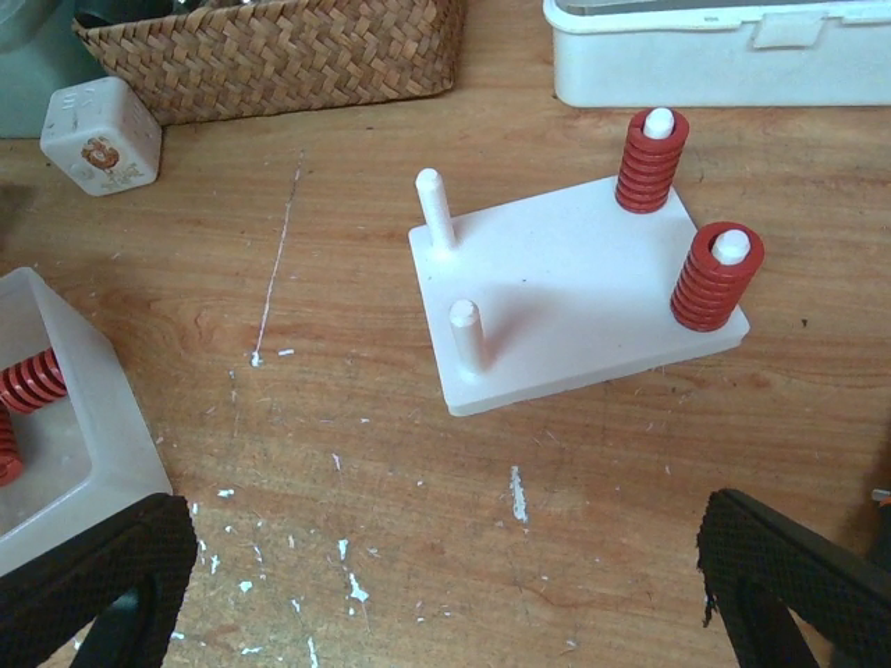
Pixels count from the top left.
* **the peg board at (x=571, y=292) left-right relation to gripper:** Right
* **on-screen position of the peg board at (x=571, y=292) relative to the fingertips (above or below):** Above
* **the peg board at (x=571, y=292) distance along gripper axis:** 8 inches
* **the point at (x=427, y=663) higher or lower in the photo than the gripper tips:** Lower
